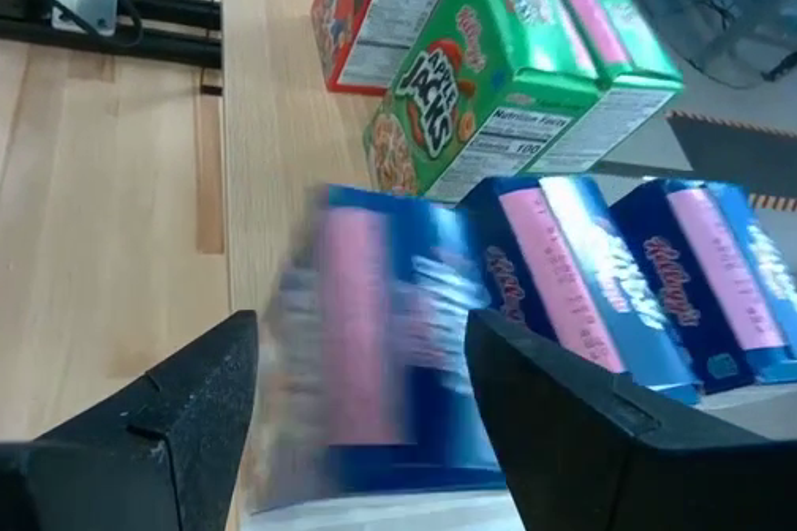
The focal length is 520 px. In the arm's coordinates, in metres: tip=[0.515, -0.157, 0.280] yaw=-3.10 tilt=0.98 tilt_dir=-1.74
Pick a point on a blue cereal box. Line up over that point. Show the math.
Blue cereal box: at (706, 253)
Going straight down, the gripper lands at: (363, 347)
Gap right in the picture ≈ 0.115 m
Gap up in the picture ≈ 0.043 m
Picture right, in the arm's axes = (cos(yaw), sin(yaw)) = (cos(-3.10), sin(-3.10)) = (-0.999, -0.042)
Picture up, in the arm's axes = (-sin(yaw), cos(yaw)) = (0.042, -0.999)
Move = gap right × picture right + gap up × picture up = 0.115 × (-0.999, -0.042) + 0.043 × (0.042, -0.999) = (-0.113, -0.048) m
New position = tip + move = (0.515, -0.157) + (-0.113, -0.048) = (0.402, -0.205) m
Distance to move = √((-0.113)² + (-0.048)²) = 0.123 m
Lined up to begin with (within 0.02 m)? 0.123 ≥ 0.02, so no
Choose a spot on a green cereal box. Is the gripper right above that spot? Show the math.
Green cereal box: at (492, 89)
Going straight down, the gripper lands at: (363, 347)
Gap right in the picture ≈ 0.058 m
Gap up in the picture ≈ 0.111 m
Picture right, in the arm's axes = (cos(yaw), sin(yaw)) = (cos(-3.10), sin(-3.10)) = (-0.999, -0.042)
Picture up, in the arm's axes = (-sin(yaw), cos(yaw)) = (0.042, -0.999)
Move = gap right × picture right + gap up × picture up = 0.058 × (-0.999, -0.042) + 0.111 × (0.042, -0.999) = (-0.053, -0.113) m
New position = tip + move = (0.515, -0.157) + (-0.053, -0.113) = (0.462, -0.270) m
Distance to move = √((-0.053)² + (-0.113)²) = 0.125 m
Lined up (within 0.02 m)? 0.125 ≥ 0.02, so no
